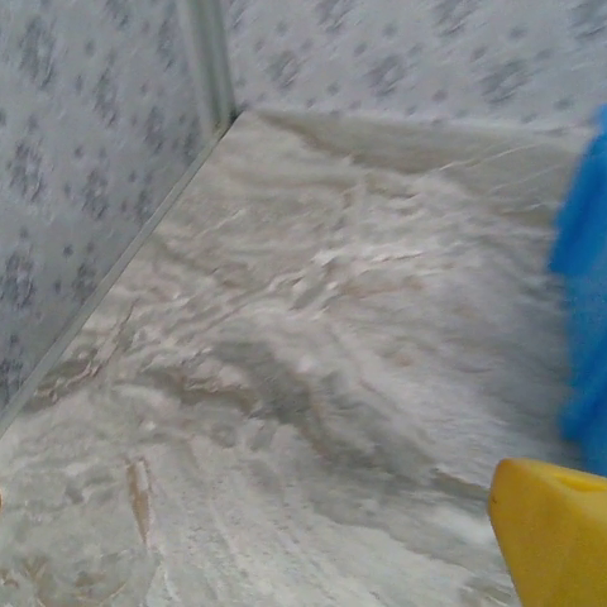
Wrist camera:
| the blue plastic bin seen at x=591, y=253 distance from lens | 11.8 inches |
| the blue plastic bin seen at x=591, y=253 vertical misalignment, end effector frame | 1.2 inches down |
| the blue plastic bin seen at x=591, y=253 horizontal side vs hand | right |
